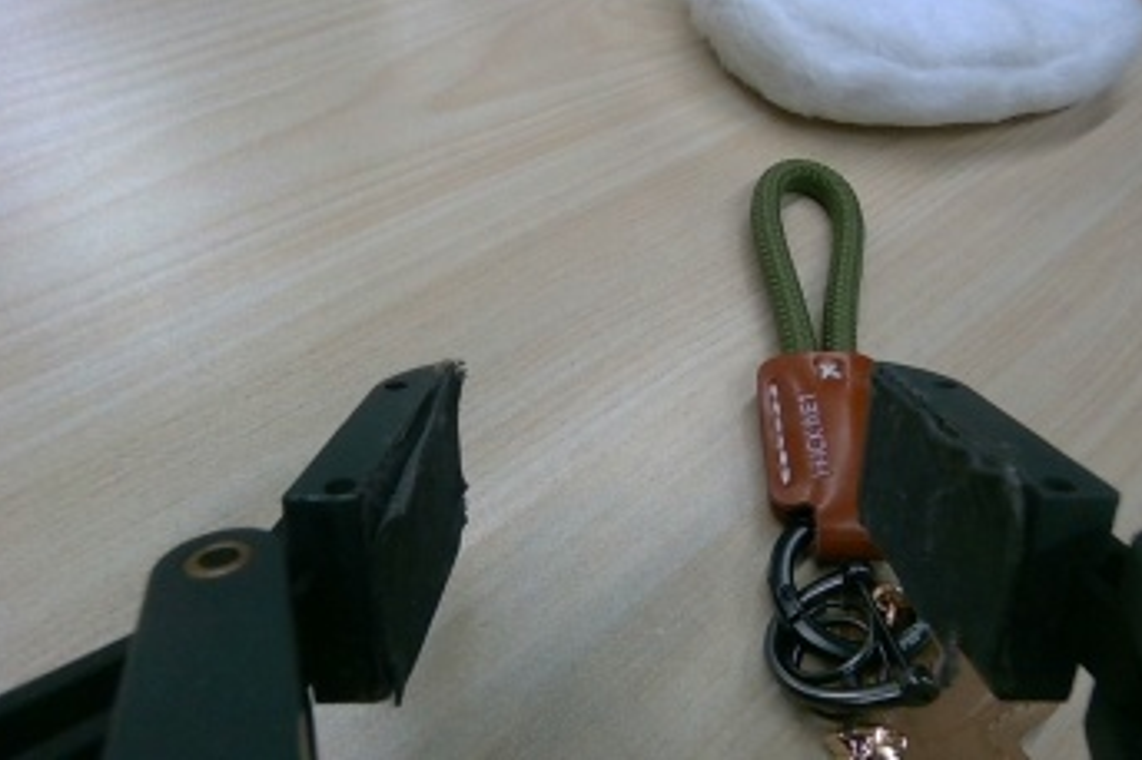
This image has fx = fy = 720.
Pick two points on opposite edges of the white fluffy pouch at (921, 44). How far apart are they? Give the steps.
Actual span ≈ 12.8 cm
Edge pixels: (712, 44), (1140, 44)
Apparent span = 1140 - 712 = 428 px
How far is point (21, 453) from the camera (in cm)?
12.2
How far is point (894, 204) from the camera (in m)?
0.187
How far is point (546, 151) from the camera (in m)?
0.184
